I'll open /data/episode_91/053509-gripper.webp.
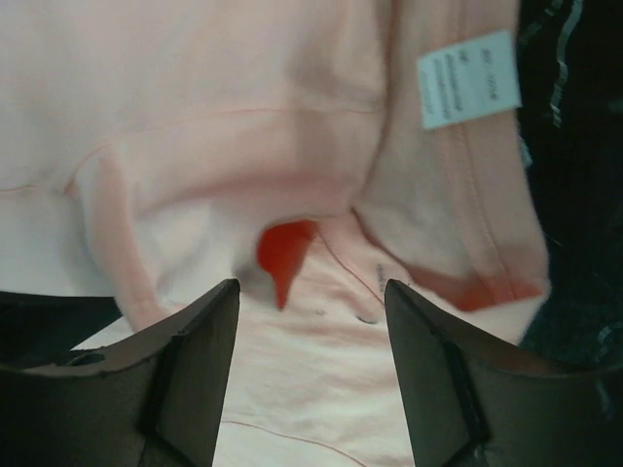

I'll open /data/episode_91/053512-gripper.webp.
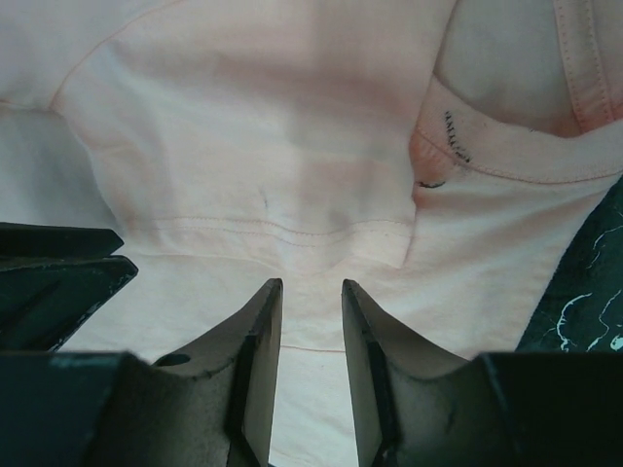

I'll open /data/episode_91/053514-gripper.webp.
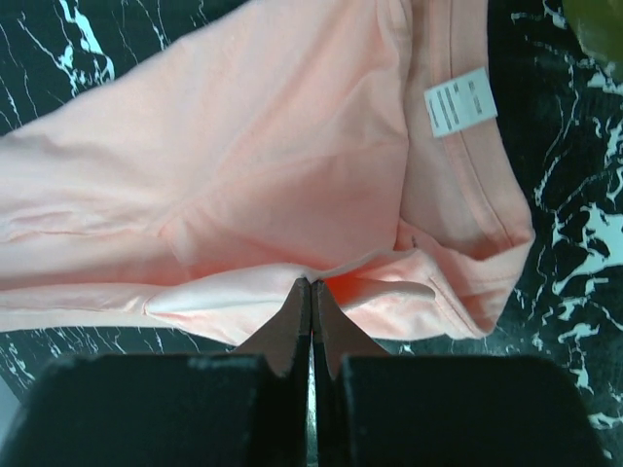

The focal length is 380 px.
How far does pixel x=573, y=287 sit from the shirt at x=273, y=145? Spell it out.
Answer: twenty centimetres
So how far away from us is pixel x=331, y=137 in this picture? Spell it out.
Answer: twenty-three centimetres
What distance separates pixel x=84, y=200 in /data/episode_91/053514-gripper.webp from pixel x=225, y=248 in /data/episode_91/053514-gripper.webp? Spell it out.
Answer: fifteen centimetres
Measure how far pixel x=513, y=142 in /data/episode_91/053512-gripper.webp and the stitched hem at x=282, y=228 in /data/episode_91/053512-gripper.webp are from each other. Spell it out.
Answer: eleven centimetres
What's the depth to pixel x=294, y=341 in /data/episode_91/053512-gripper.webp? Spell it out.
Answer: twenty-four centimetres
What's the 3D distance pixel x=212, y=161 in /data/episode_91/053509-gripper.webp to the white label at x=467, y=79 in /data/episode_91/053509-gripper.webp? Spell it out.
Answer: twelve centimetres
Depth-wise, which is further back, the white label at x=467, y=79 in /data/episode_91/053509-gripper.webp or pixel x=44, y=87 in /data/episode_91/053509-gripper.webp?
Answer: pixel x=44, y=87 in /data/episode_91/053509-gripper.webp
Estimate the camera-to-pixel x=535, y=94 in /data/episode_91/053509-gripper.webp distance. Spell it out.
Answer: thirteen centimetres
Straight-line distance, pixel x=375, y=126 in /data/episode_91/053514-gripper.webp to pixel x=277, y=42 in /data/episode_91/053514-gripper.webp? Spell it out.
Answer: seven centimetres
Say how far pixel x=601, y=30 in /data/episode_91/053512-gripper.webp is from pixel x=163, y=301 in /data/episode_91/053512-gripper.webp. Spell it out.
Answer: twenty-seven centimetres
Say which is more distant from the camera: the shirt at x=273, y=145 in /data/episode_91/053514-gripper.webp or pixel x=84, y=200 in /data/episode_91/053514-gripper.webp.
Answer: pixel x=84, y=200 in /data/episode_91/053514-gripper.webp
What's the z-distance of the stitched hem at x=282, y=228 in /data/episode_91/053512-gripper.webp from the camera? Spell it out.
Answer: twenty centimetres
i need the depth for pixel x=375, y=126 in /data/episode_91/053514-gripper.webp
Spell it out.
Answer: twenty-two centimetres
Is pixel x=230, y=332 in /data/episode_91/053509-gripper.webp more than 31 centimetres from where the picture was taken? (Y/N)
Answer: N
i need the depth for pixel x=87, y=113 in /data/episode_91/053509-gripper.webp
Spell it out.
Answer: twenty-two centimetres
